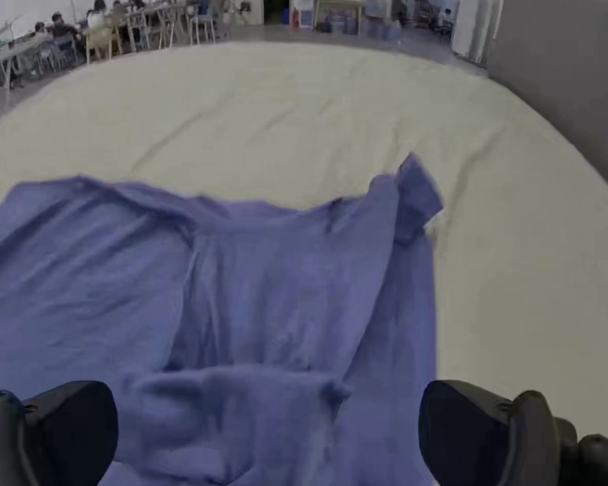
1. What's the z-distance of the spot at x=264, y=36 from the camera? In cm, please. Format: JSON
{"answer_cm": 449.1}
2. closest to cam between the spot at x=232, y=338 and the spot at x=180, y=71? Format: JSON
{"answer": "spot at x=232, y=338"}
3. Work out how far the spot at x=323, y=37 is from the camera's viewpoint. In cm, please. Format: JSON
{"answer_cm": 458.1}
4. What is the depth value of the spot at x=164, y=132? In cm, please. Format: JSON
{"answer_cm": 39.1}
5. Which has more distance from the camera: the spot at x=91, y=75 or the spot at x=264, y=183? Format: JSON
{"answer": "spot at x=91, y=75"}
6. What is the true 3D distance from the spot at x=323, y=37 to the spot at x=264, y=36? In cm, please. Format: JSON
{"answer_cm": 108.7}
